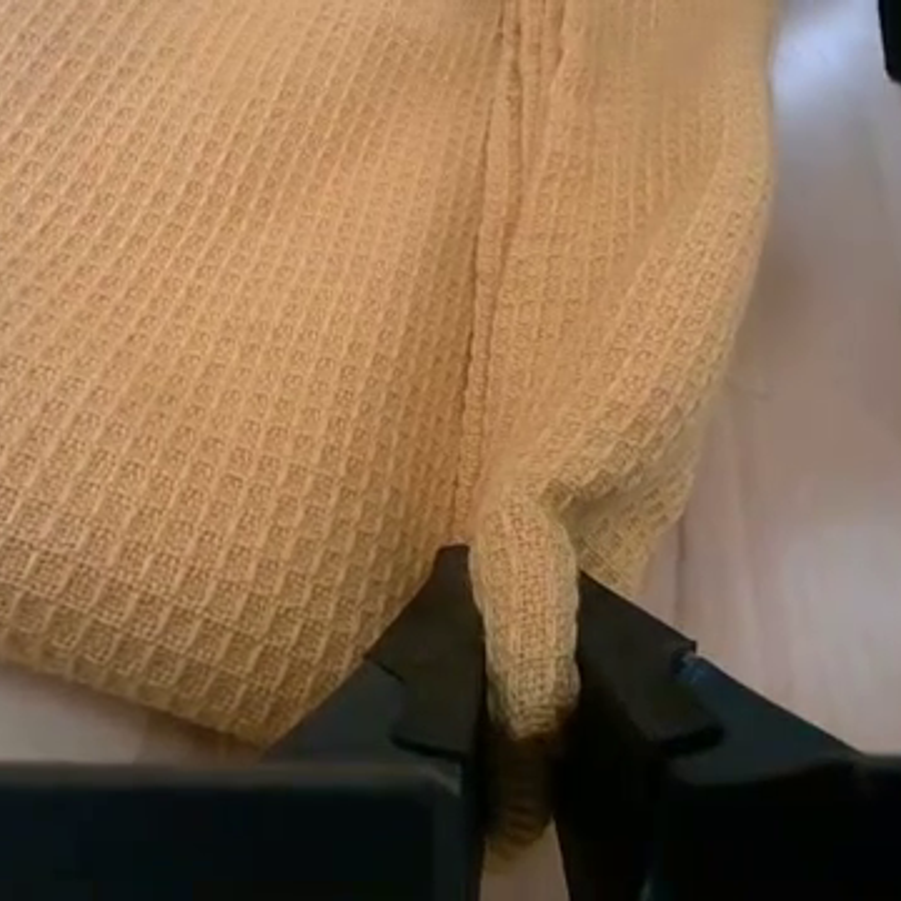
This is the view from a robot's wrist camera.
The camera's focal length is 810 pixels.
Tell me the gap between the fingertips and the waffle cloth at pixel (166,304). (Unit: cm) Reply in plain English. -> Straight-line range from the fingertips to the waffle cloth: 6.0 centimeters.
